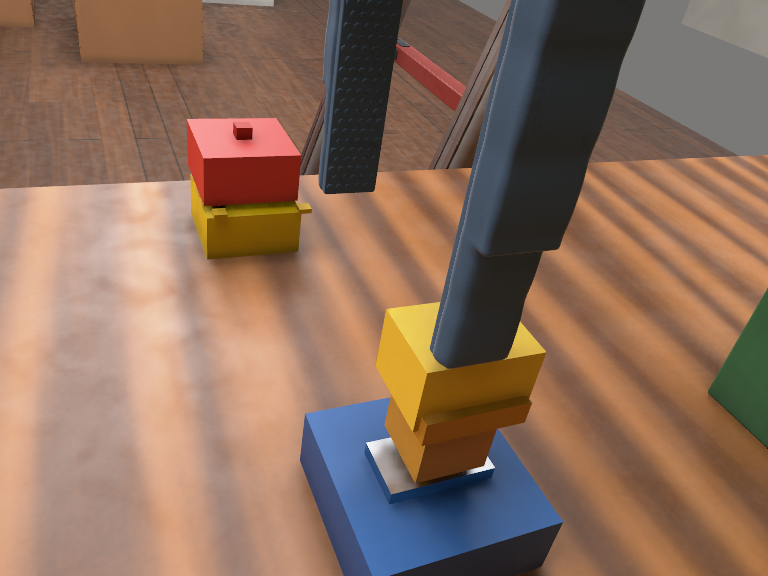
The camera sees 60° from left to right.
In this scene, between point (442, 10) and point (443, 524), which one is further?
point (442, 10)

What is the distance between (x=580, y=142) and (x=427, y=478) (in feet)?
0.46

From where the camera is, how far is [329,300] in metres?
0.40

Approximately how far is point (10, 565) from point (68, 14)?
4455mm

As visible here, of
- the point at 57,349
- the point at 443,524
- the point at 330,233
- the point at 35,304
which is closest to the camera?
the point at 443,524

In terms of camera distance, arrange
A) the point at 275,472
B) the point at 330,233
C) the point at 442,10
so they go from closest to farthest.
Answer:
1. the point at 275,472
2. the point at 330,233
3. the point at 442,10

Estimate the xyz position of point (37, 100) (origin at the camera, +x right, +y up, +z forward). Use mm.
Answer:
(-1503, 814, 2871)

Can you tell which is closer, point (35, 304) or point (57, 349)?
point (57, 349)

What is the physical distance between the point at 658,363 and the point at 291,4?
514.6 centimetres

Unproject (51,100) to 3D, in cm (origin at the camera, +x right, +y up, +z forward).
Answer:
(-145.4, 82.0, 289.3)

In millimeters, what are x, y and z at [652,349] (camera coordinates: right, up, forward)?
(167, -38, 411)

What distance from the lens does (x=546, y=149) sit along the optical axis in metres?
0.16

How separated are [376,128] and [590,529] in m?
0.20

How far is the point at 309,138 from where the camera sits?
1.18 metres

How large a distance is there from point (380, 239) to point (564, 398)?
17.8cm

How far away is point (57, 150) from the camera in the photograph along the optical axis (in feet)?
8.27

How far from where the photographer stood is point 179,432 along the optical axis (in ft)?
1.00

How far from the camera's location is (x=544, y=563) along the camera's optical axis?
0.28m

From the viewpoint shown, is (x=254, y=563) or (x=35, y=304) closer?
(x=254, y=563)

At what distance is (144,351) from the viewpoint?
0.34 metres

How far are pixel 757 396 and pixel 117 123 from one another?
2882mm

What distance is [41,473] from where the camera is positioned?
27.5 centimetres

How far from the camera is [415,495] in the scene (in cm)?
25.6
